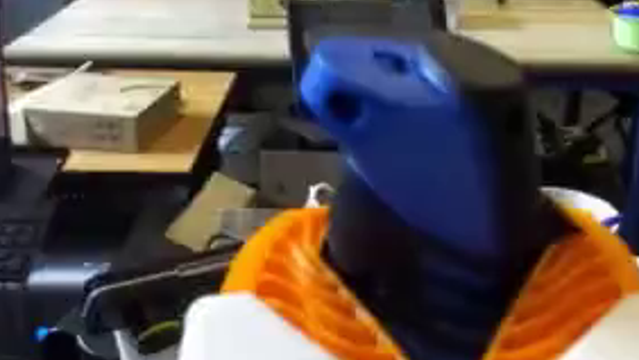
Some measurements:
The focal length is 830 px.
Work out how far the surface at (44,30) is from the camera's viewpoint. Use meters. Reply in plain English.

The estimated depth of the surface at (44,30) from the camera is 2.025 m.

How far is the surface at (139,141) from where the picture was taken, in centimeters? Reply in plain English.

The surface at (139,141) appears at a camera distance of 141.9 cm.

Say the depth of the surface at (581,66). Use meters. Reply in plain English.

Relative to the camera, the surface at (581,66) sits at a depth of 1.911 m.

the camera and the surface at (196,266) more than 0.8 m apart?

No.

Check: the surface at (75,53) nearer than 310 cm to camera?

Yes.

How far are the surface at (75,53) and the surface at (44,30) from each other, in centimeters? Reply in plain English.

The distance of the surface at (75,53) from the surface at (44,30) is about 19.1 cm.

